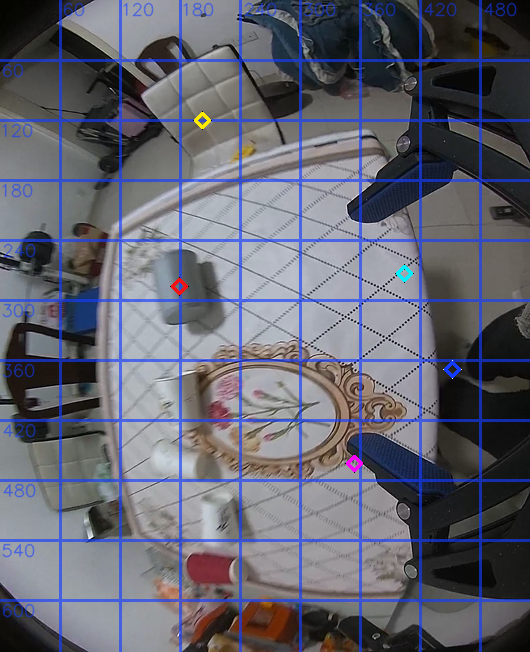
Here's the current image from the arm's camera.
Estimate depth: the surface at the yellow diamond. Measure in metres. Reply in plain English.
It's 0.729 m away.

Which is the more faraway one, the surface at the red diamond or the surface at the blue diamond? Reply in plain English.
The surface at the blue diamond is deeper.

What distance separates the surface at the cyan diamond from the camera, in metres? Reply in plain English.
Approximately 0.320 m.

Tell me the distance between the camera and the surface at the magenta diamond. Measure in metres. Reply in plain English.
Depth: 0.318 m.

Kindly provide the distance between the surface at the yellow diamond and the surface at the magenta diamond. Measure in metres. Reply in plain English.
Close to 1.199 m.

